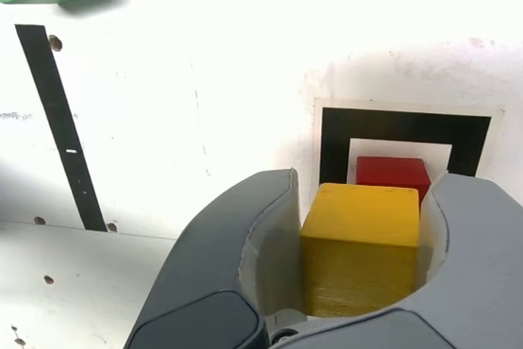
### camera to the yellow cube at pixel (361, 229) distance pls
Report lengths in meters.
0.121

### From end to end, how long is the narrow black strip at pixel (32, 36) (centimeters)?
14.8

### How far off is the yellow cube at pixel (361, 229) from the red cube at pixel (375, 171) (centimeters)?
9.8

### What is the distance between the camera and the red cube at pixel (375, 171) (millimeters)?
211

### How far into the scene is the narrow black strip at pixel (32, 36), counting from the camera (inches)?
8.9

